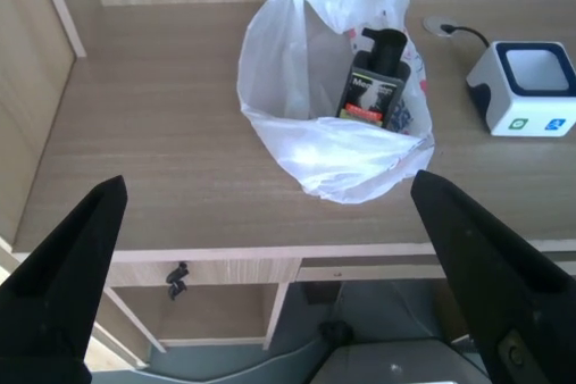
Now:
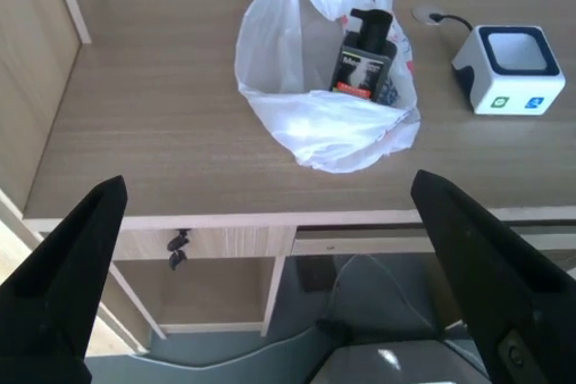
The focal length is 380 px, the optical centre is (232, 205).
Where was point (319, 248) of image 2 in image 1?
[326, 275]
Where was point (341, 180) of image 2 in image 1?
[350, 210]
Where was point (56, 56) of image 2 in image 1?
[48, 73]
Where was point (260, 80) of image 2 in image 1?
[264, 99]
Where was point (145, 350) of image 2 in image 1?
[145, 364]
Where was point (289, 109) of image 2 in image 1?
[295, 135]
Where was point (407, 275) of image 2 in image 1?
[412, 286]
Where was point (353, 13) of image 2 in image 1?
[365, 32]
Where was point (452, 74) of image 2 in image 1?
[466, 91]
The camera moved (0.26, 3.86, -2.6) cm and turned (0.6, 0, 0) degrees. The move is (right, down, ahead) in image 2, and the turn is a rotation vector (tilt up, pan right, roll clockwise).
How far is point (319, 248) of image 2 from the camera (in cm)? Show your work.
Same point in image 1: (326, 275)
Lens distortion: small
Corrected for the turn = (326, 275) rotated by (-0.6, 0, 0) degrees = (326, 279)
Shift in y = 279 - 248 = 31 px
Pixels from centre = 279 - 205 = 74 px
Depth = (focal length × move down - pixels from centre × move ahead) / shift = (380 × 3.86 - 74 × (-2.6)) / 31 = (1466.8 - (-192.4)) / 31 = 1659.2 / 31 = 53.5 cm
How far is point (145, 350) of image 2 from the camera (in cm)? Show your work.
Same point in image 1: (145, 364)
Lens distortion: small
Corrected for the turn = (145, 364) rotated by (-0.6, 0, 0) degrees = (145, 369)
Shift in y = 369 - 350 = 19 px
Pixels from centre = 369 - 205 = 164 px
Depth = (focal length × move down - pixels from centre × move ahead) / shift = (380 × 3.86 - 164 × (-2.6)) / 19 = (1466.8 - (-426.4)) / 19 = 1893.2 / 19 = 99.6 cm
